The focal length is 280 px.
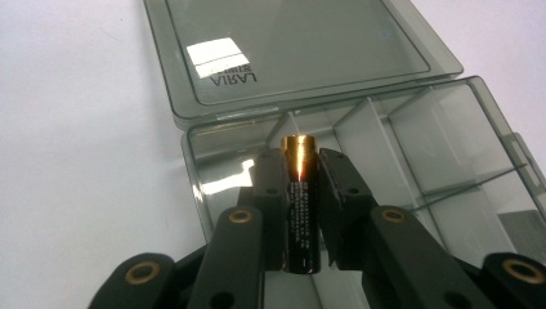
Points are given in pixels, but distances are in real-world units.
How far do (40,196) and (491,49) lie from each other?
37.3 centimetres

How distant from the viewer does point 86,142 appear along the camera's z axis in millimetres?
141

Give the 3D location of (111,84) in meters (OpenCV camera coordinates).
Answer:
(-0.090, -0.039, 0.154)

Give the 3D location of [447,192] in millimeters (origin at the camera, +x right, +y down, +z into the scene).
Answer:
(108, 23, 172)

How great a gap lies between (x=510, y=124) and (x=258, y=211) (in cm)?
27.8

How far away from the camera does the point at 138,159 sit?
5.74 inches

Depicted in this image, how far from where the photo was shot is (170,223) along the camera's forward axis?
141 millimetres

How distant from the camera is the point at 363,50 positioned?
0.216 meters

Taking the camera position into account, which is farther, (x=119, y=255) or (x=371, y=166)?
(x=371, y=166)

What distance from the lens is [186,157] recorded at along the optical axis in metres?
0.117

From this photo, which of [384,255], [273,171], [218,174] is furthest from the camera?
[218,174]

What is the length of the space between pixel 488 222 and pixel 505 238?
0.034 ft

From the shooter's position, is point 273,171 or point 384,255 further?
point 273,171

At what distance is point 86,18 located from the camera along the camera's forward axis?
162mm

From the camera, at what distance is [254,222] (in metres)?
0.069

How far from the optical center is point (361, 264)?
0.254ft
